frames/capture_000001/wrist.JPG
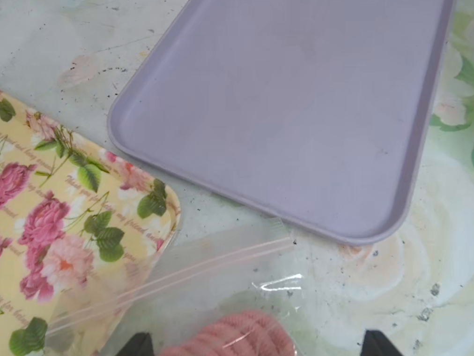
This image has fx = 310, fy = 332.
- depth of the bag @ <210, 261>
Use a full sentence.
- The distance from the camera to the bag @ <210, 261> is 200 mm.
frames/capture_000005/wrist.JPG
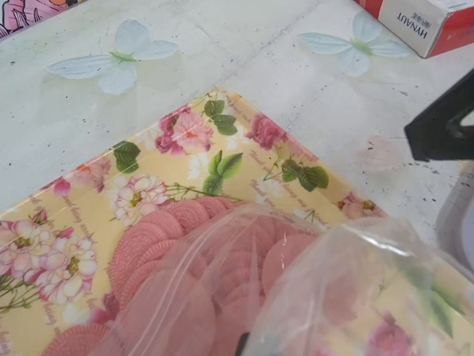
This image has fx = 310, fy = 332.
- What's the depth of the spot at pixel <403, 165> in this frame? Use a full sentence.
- The spot at pixel <403, 165> is at a depth of 234 mm.
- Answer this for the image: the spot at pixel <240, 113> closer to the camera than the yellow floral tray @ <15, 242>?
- no
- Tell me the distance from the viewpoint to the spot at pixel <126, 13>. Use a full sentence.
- The range from the camera to the spot at pixel <126, 13> is 364 mm.
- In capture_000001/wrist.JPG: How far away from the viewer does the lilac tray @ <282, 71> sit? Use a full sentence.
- Along the camera's viewing axis, the lilac tray @ <282, 71> is 257 mm out.
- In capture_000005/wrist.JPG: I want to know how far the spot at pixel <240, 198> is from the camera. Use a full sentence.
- The spot at pixel <240, 198> is at a depth of 218 mm.
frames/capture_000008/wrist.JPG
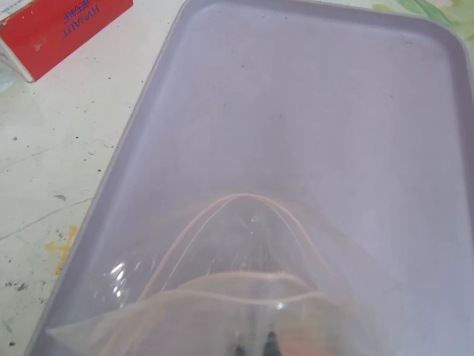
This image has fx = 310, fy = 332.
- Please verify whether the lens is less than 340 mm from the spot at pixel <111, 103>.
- yes
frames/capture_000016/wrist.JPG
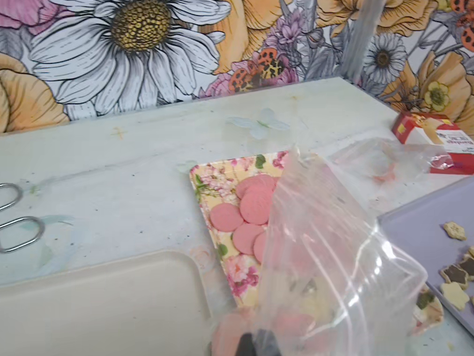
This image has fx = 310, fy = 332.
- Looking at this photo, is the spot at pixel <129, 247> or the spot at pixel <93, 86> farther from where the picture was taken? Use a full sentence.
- Between the spot at pixel <129, 247> and the spot at pixel <93, 86>, the one lying at greater depth is the spot at pixel <93, 86>.
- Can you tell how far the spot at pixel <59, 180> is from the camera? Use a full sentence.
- The distance between the lens and the spot at pixel <59, 180> is 437 mm.
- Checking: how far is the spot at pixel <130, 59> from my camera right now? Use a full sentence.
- From the viewpoint of this photo, the spot at pixel <130, 59> is 560 mm away.
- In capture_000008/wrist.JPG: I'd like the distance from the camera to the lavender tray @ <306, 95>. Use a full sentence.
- The distance from the camera to the lavender tray @ <306, 95> is 224 mm.
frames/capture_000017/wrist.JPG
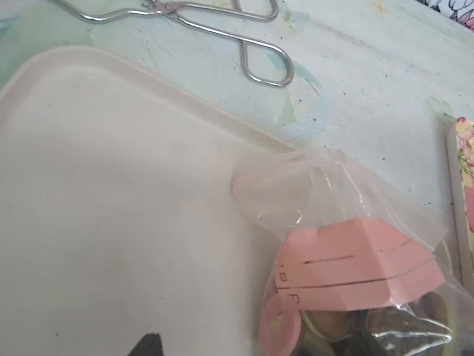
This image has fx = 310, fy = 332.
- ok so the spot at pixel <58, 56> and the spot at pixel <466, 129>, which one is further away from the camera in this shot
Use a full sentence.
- Comparing the spot at pixel <466, 129> and the spot at pixel <58, 56>, the more distant object is the spot at pixel <466, 129>.
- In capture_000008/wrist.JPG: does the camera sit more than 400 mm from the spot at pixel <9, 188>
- no
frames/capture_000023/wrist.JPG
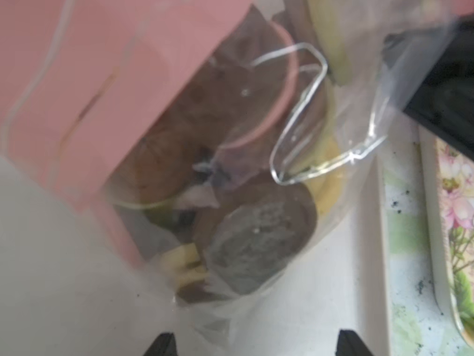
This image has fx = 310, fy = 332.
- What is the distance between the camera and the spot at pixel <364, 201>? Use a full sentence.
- The distance between the camera and the spot at pixel <364, 201> comes out to 135 mm.
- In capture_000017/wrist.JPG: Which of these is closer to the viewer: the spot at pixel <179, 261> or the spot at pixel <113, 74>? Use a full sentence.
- Comparing how far the spot at pixel <179, 261> and the spot at pixel <113, 74> are from the camera, the nearer is the spot at pixel <179, 261>.
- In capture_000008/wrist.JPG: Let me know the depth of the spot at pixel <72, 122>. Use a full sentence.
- The depth at the spot at pixel <72, 122> is 225 mm.
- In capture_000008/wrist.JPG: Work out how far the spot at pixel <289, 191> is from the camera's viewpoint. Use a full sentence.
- The spot at pixel <289, 191> lies at roughly 191 mm from the camera.
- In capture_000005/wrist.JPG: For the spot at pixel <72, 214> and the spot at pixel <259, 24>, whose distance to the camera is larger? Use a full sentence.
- Between the spot at pixel <72, 214> and the spot at pixel <259, 24>, the more distant from the lens is the spot at pixel <259, 24>.
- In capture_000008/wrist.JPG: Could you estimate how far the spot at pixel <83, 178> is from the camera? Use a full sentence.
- In camera coordinates, the spot at pixel <83, 178> has a depth of 206 mm.
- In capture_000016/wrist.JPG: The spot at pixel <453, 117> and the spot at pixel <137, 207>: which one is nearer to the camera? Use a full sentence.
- Measured from the camera, the closer of the spot at pixel <453, 117> and the spot at pixel <137, 207> is the spot at pixel <137, 207>.
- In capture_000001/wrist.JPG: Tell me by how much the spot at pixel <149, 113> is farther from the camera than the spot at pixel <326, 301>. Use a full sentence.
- The depth gap between the spot at pixel <326, 301> and the farther spot at pixel <149, 113> is 76 mm.
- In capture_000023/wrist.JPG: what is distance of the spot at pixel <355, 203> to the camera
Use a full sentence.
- Looking through the camera, the spot at pixel <355, 203> is about 134 mm away.
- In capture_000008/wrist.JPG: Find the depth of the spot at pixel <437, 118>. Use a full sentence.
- The distance between the camera and the spot at pixel <437, 118> comes out to 211 mm.
